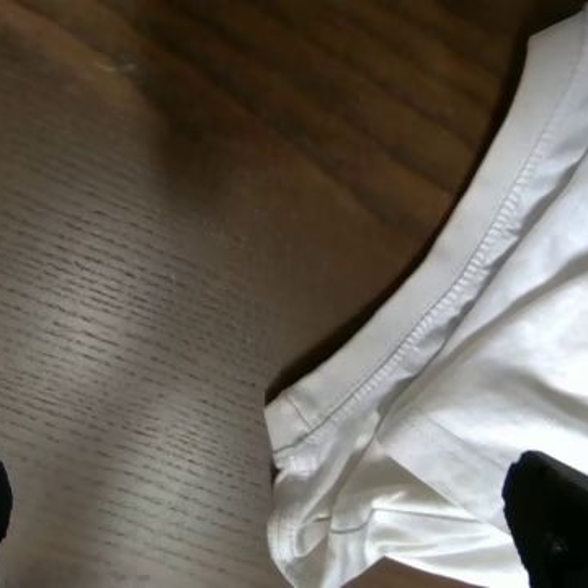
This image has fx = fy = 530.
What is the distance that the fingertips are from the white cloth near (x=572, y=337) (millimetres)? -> Approx. 157 millimetres
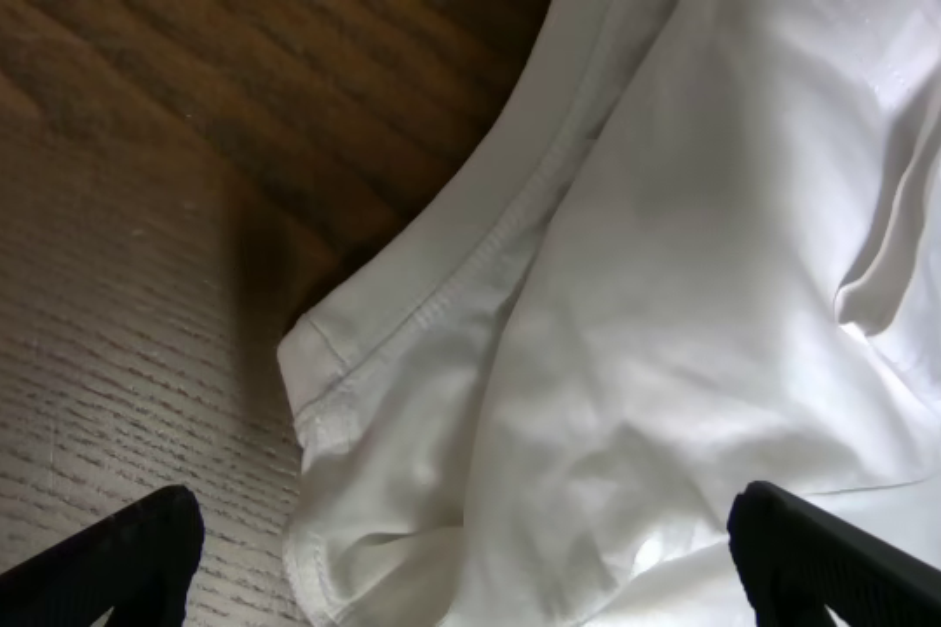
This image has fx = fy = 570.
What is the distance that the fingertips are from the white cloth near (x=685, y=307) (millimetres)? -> Approx. 99 millimetres
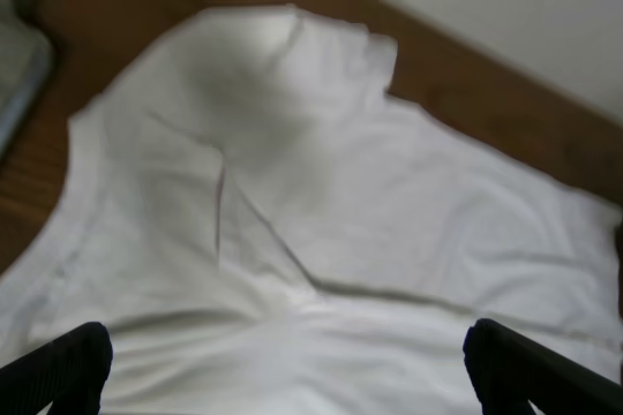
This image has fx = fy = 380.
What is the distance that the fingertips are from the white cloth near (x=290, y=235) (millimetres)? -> Approx. 237 millimetres
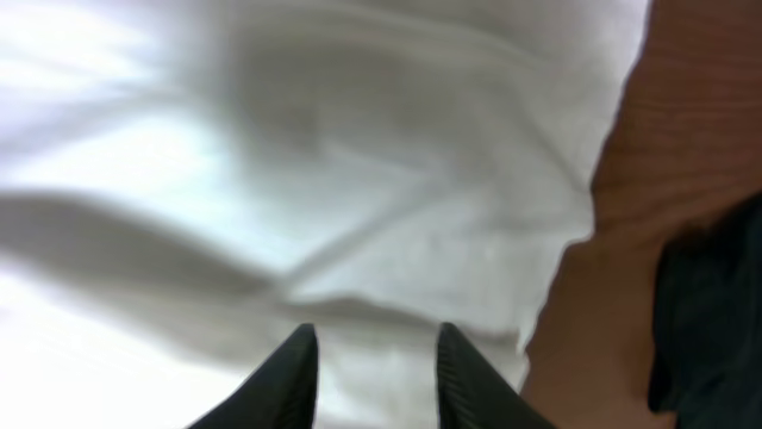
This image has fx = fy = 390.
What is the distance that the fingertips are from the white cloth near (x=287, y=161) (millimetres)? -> Approx. 83 millimetres
